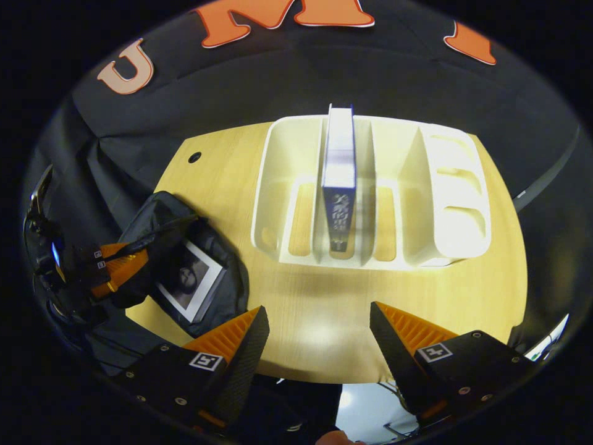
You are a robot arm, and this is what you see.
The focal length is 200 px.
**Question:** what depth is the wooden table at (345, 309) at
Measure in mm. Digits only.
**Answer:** 314

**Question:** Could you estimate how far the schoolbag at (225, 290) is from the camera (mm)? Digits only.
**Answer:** 350

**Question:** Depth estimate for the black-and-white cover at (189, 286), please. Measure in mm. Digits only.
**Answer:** 358

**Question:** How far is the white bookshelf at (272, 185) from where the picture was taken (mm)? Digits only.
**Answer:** 331

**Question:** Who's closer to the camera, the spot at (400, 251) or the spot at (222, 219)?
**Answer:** spot at (400, 251)

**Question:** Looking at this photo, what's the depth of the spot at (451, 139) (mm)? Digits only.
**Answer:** 218

